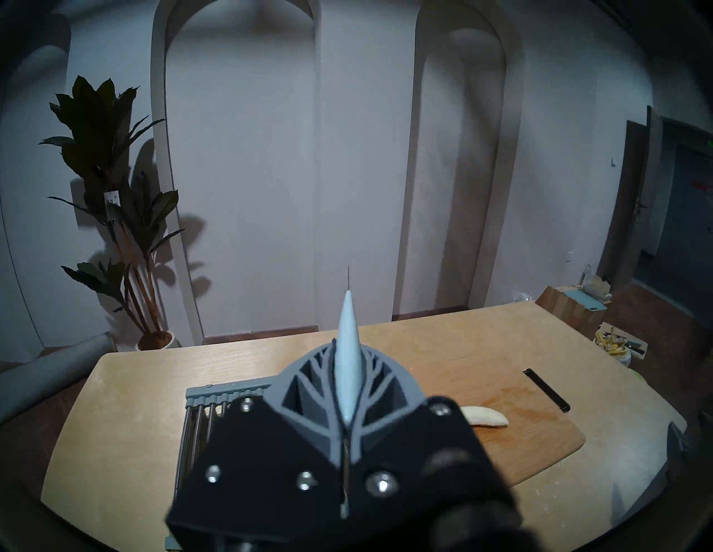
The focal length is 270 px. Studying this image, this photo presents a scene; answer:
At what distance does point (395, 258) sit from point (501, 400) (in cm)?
130.6

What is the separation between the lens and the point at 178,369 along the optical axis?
51.9 cm

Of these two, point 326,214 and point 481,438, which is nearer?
point 481,438

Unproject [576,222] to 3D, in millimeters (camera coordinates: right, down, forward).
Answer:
(1900, -432, 2014)

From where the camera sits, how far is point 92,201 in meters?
0.98

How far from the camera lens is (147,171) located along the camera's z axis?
3.804ft

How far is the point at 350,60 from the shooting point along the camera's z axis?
3.982 ft

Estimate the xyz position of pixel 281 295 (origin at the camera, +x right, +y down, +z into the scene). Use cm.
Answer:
(-45.5, 14.4, 181.1)

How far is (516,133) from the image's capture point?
1599mm

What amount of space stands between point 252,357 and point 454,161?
1.77 meters

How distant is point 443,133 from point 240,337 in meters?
1.93

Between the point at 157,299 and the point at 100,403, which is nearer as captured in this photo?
the point at 100,403

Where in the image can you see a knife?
(348, 362)

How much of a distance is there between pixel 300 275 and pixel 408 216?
2.730ft

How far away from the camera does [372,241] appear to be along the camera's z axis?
1.64 meters

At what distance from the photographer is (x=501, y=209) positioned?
1.82 meters

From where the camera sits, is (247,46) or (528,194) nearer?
(247,46)

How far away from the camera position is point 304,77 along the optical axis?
1340mm
